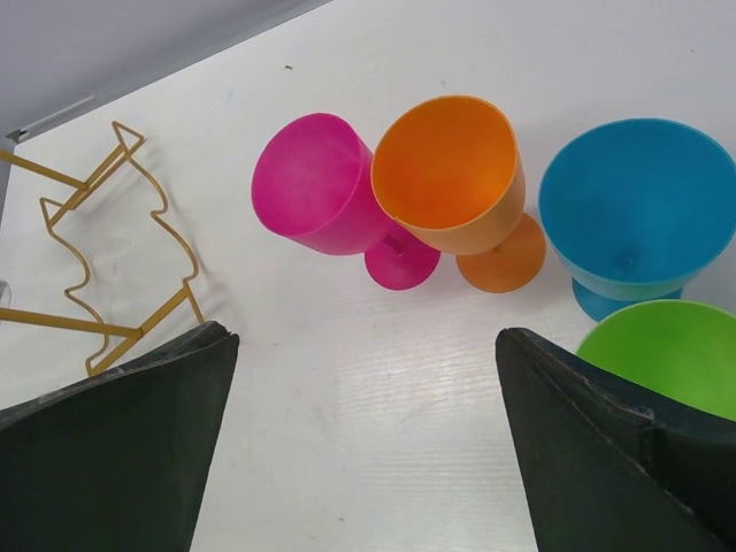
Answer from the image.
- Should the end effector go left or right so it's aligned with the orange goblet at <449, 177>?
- right
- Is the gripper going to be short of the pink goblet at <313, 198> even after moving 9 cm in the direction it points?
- yes
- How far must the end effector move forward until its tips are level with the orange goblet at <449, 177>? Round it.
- 18 cm
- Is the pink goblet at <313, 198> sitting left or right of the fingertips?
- left
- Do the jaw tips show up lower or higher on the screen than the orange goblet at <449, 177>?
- lower
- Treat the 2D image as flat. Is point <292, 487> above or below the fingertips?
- below
